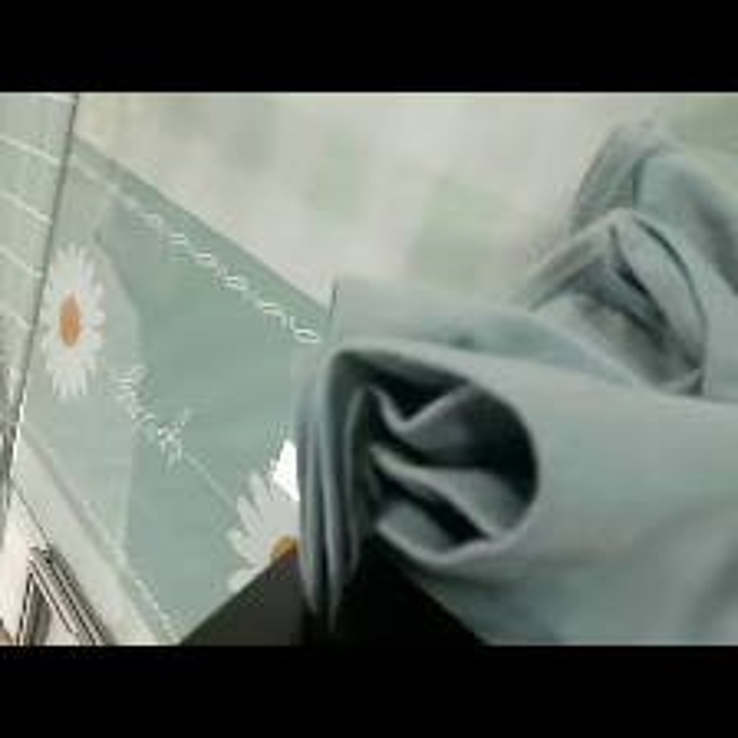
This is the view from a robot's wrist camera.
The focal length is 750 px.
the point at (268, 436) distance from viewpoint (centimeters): 42
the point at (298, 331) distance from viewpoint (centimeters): 40
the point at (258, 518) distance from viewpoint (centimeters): 44
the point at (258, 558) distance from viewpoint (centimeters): 44
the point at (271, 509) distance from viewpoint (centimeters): 43
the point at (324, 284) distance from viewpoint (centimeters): 38
